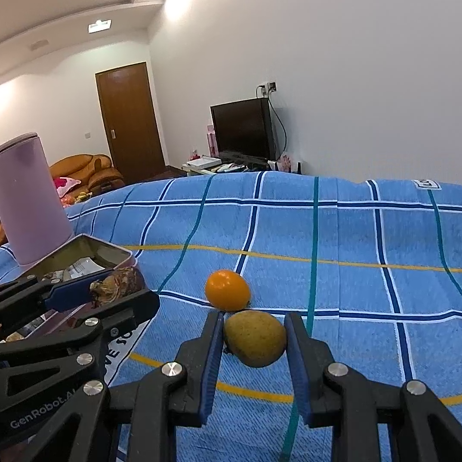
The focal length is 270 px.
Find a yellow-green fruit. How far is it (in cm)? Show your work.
Position in the image: (254, 335)
Opposite edges: (236, 355), (274, 317)
Span in pixels = √((274 − 236)² + (355 − 317)²) = 54 px
Real span ≈ 2.3 cm
Depth = focal length × real span ÷ span in pixels = 270 × 2.3 ÷ 54 = 11.5 cm
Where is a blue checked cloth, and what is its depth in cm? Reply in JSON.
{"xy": [378, 262], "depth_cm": 26.1}
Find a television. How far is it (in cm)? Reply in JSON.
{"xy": [242, 124], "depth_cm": 178.4}
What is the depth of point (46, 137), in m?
2.88
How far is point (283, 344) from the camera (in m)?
0.11
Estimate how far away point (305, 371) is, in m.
0.08
